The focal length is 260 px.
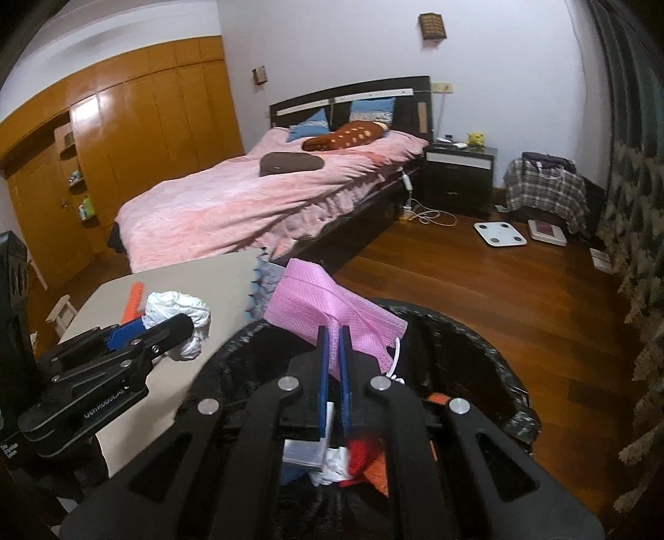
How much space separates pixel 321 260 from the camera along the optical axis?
1.137 m

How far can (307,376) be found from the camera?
0.292 ft

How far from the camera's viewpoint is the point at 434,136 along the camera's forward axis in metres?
1.698

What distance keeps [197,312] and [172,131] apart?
11.374 ft

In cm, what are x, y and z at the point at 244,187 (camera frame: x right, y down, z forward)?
(-35.9, -34.0, 94.6)

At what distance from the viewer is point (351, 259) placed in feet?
4.391

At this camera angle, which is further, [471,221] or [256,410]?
[471,221]

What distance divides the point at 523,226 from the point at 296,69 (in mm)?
2604

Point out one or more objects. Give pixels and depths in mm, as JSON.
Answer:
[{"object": "pink mask", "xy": [327, 308], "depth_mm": 123}, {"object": "black bin", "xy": [489, 357], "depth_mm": 221}]

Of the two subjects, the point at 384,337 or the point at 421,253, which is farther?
the point at 421,253

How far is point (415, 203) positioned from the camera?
1.703 m

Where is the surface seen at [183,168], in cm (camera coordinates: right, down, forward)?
(-194.9, -135.8, 270.1)

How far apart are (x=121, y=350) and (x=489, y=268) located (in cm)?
134.1

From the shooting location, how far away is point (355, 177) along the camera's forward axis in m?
1.188

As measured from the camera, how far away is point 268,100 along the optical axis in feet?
8.282

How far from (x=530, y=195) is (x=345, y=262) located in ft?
4.318

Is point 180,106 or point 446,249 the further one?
point 180,106

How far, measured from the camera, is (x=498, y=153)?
56.63 inches
